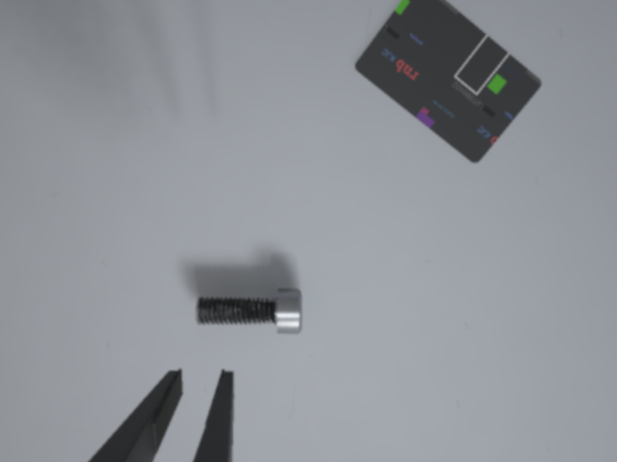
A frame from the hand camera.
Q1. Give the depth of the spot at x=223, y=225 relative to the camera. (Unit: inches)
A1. 9.4 inches

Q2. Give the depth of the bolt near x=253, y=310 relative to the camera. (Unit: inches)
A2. 9.0 inches

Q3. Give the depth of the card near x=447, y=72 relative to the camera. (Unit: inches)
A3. 9.1 inches

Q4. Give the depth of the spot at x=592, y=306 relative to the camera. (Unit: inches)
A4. 10.2 inches

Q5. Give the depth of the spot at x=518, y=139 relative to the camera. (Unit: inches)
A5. 9.4 inches

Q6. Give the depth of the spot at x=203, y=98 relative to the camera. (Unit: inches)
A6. 8.9 inches

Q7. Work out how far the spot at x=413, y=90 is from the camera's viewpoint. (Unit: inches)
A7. 9.1 inches

